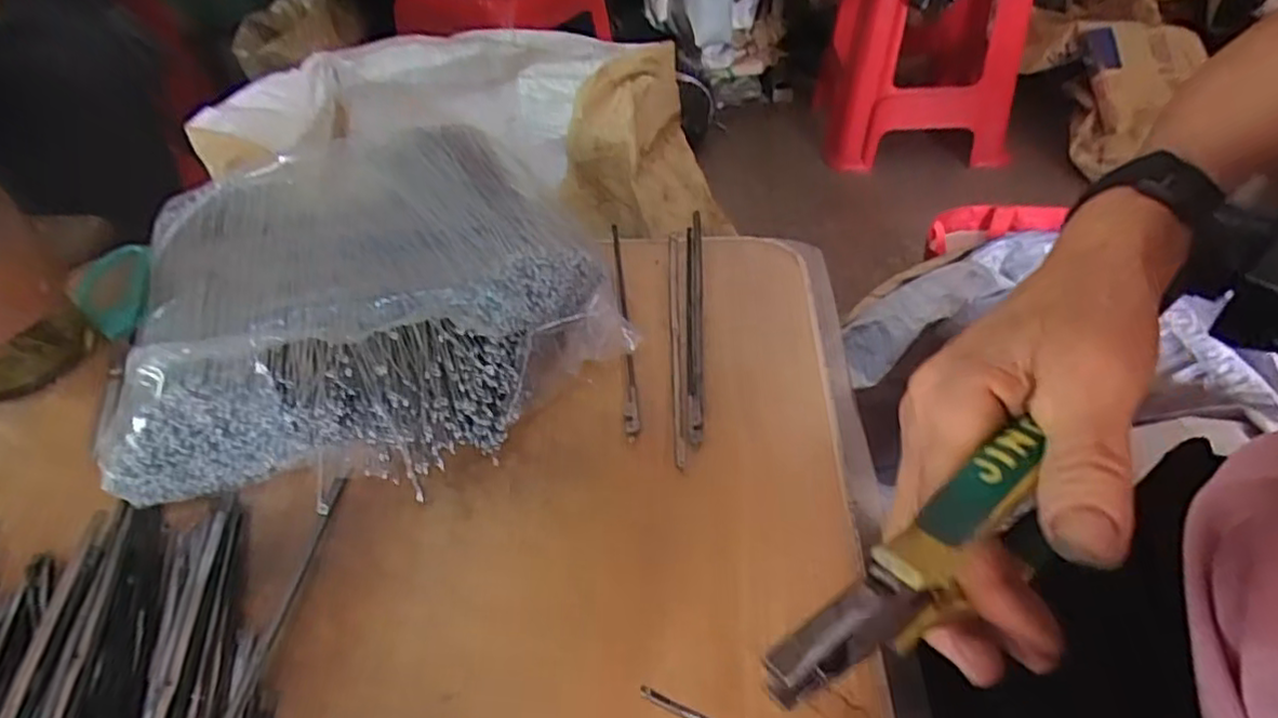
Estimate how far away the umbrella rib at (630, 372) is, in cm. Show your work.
Endpoints: (618, 228), (631, 440)
Physical size: about 11.6 cm
Size in the image = sqrt((631 - 618)^2 + (440 - 228)^2) = 212 px
Focal length: about 690 px
Depth = focal length * physical size / size in the image = 690 * 11.6 / 212 = 37.8 cm
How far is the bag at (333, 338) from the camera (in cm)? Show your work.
Endpoints: (97, 455), (630, 327)
Physical size: about 28.4 cm
Size in the image = sqrt((630 - 97)^2 + (455 - 327)^2) = 548 px
Depth = focal length * physical size / size in the image = 690 * 28.4 / 548 = 35.8 cm
